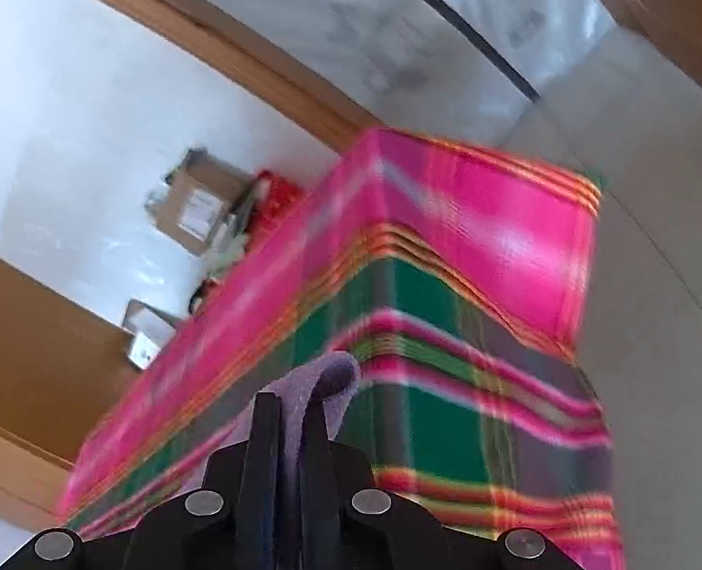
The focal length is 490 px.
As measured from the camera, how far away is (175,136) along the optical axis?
114.2 centimetres

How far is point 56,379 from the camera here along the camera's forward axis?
1248 millimetres

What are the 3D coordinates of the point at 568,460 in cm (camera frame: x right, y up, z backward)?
(12.5, -9.8, -24.4)

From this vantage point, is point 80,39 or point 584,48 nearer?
point 80,39

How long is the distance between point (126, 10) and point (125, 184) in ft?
1.59

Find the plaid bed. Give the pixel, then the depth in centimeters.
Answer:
(453, 368), 21.8 centimeters

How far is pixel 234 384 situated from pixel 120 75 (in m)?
1.04

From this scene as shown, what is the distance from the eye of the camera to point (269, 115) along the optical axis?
3.713 ft

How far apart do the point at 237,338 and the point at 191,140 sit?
0.95 m

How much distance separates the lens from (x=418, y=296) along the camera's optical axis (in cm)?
23.5

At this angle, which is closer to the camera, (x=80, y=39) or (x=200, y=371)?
(x=200, y=371)

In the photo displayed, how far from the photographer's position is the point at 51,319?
1.36 metres

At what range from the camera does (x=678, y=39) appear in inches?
31.17

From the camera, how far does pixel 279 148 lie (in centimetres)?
118.3

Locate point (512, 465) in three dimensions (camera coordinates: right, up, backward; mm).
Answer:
(75, -82, -205)

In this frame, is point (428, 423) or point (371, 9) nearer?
point (428, 423)

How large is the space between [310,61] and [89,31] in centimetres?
62.4

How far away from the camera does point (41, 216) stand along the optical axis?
125.3cm
